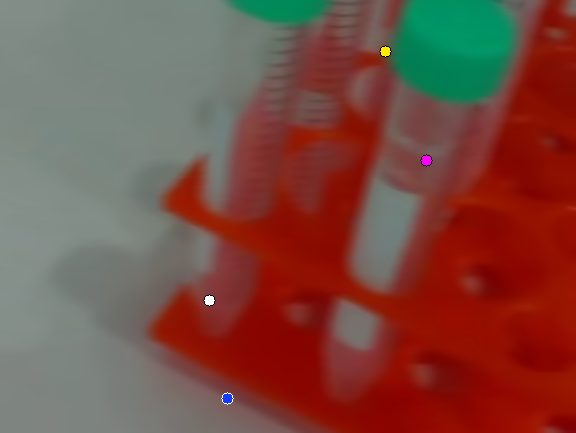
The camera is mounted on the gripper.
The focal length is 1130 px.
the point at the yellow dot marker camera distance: 0.276 meters
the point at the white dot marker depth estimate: 0.254 meters
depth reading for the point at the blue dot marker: 0.263 meters
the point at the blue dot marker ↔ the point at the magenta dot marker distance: 0.089 meters
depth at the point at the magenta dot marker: 0.202 meters
